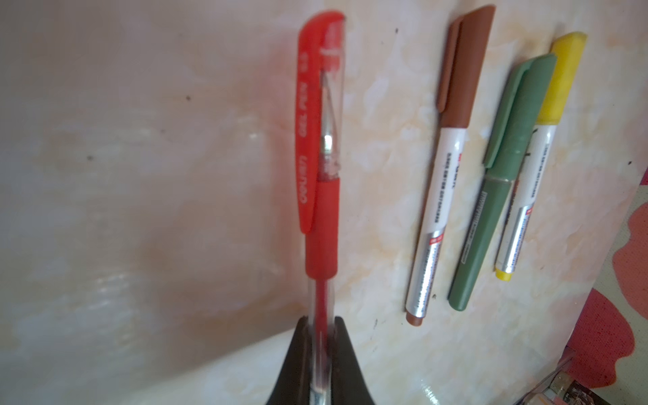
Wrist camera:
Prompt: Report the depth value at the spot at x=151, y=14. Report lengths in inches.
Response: 2.2in

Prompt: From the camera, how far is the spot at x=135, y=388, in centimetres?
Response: 7.8cm

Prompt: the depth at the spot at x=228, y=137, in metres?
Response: 0.069m

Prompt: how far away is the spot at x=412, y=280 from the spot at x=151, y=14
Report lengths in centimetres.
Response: 14.2cm

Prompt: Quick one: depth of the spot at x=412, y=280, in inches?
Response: 4.9in

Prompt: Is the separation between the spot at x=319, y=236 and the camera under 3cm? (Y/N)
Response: N

